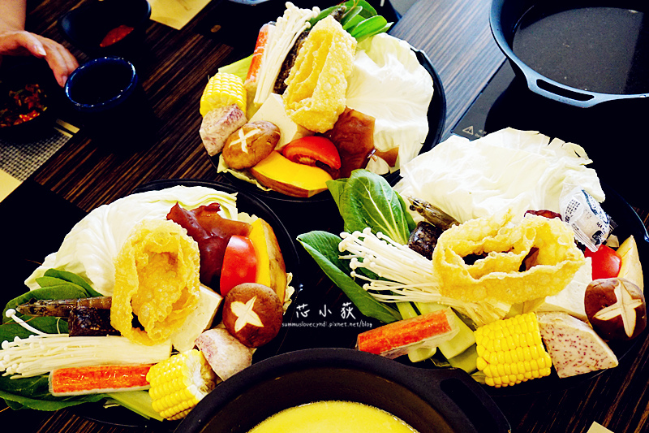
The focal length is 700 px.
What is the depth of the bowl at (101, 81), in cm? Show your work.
Opposite edges: (65, 85), (136, 84)
Physical size: about 7.9 cm
Size in the image = sqrt((136 - 65)^2 + (85 - 84)^2) = 71 px
Depth = focal length * physical size / size in the image = 700 * 7.9 / 71 = 77.9 cm
